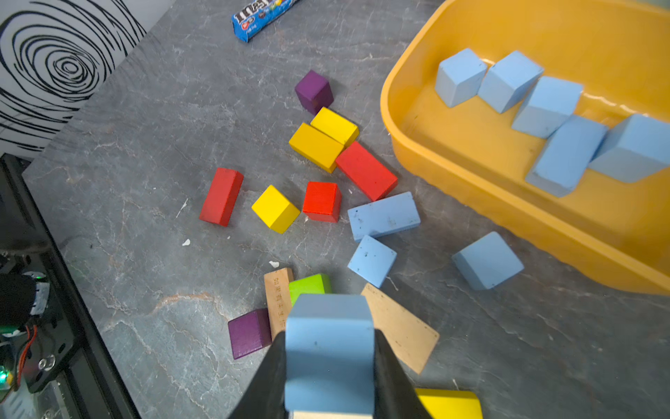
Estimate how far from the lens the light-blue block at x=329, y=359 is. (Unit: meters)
Depth: 0.078 m.

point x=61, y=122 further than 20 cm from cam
Yep

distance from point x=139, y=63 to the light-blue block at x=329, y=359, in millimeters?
approx 542 mm

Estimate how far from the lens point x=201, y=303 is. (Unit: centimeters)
About 24.8 cm.

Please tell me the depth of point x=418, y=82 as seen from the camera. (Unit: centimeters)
It's 22.6 cm away.

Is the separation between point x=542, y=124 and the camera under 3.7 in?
Nope

